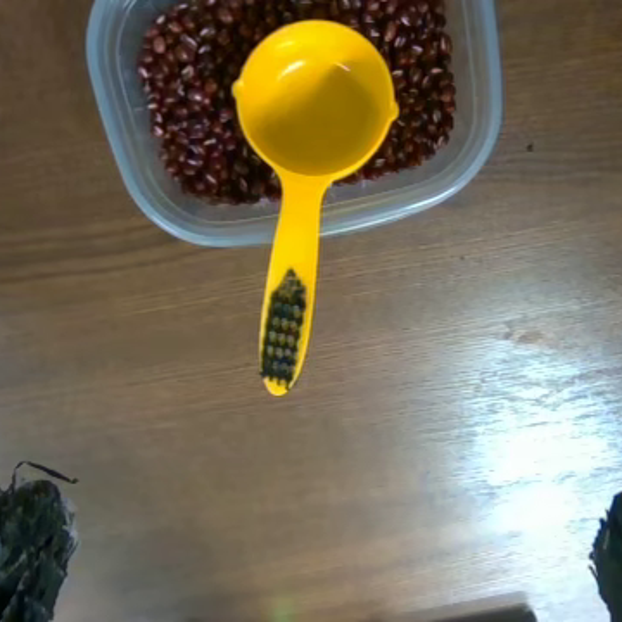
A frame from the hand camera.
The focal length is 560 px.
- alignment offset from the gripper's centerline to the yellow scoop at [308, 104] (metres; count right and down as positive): (-0.014, -0.052)
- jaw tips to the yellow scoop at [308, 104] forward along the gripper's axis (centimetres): 17.9
